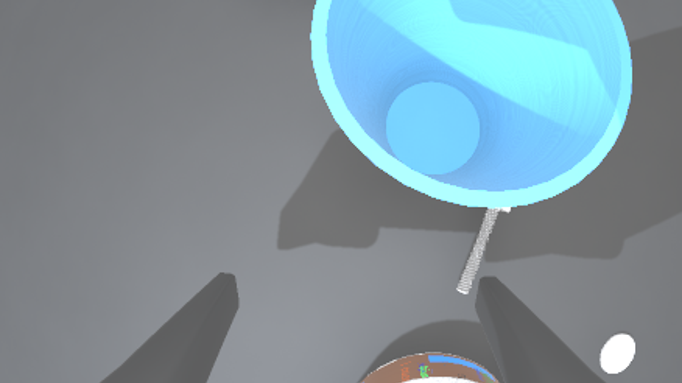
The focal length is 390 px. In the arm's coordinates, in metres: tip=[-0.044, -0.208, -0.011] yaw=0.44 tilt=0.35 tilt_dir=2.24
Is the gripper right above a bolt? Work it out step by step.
Bolt: pixel (478, 249)
Where the gripper would land: (363, 276)
Error right in the picture: about 0.050 m
Error up in the picture: about 0.013 m
Picture right, in the arm's axes = (cos(yaw), sin(yaw)) = (cos(0.44), sin(0.44)) = (0.905, 0.426)
Picture up, in the arm's axes = (-sin(yaw), cos(yaw)) = (-0.426, 0.905)
Move = error right * picture right + error up * picture up = 0.050 * (0.905, 0.426) + 0.013 * (-0.426, 0.905) = (0.040, 0.033) m
New position = tip + move = (-0.044, -0.208) + (0.040, 0.033) = (-0.004, -0.175) m
Length of the move = sqrt(0.040^2 + 0.033^2) = 0.052 m
Lined up (within 0.02 m)? 0.052 >= 0.02, so no
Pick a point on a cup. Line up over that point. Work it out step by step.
Cup: pixel (472, 61)
Where the gripper would land: (363, 276)
Error right in the picture: about 0.044 m
Error up in the picture: about 0.088 m
Picture right, in the arm's axes = (cos(yaw), sin(yaw)) = (cos(0.44), sin(0.44)) = (0.905, 0.426)
Picture up, in the arm's axes = (-sin(yaw), cos(yaw)) = (-0.426, 0.905)
Move = error right * picture right + error up * picture up = 0.044 * (0.905, 0.426) + 0.088 * (-0.426, 0.905) = (0.002, 0.098) m
New position = tip + move = (-0.044, -0.208) + (0.002, 0.098) = (-0.042, -0.110) m
Length of the move = sqrt(0.002^2 + 0.098^2) = 0.098 m
Lined up before the move (within 0.02 m)? 0.098 >= 0.02, so no
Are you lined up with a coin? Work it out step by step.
Coin: pixel (617, 354)
Where the gripper would land: (363, 276)
Error right in the picture: about 0.135 m
Error up in the picture: about -0.045 m
Picture right, in the arm's axes = (cos(yaw), sin(yaw)) = (cos(0.44), sin(0.44)) = (0.905, 0.426)
Picture up, in the arm's axes = (-sin(yaw), cos(yaw)) = (-0.426, 0.905)
Move = error right * picture right + error up * picture up = 0.135 * (0.905, 0.426) + (-0.045) * (-0.426, 0.905) = (0.141, 0.017) m
New position = tip + move = (-0.044, -0.208) + (0.141, 0.017) = (0.097, -0.191) m
Length of the move = sqrt(0.141^2 + 0.017^2) = 0.142 m
Lined up (within 0.02 m)? 0.142 >= 0.02, so no
